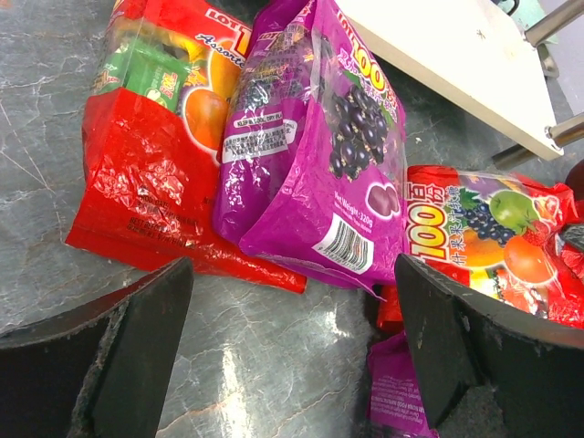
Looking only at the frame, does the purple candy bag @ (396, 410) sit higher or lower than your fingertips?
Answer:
lower
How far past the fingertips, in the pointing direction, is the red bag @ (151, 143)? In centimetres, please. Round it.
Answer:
5
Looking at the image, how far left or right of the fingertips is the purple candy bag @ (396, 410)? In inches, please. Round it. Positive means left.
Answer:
-2
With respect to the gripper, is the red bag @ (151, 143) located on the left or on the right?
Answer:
left
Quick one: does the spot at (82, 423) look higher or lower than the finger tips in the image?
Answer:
lower
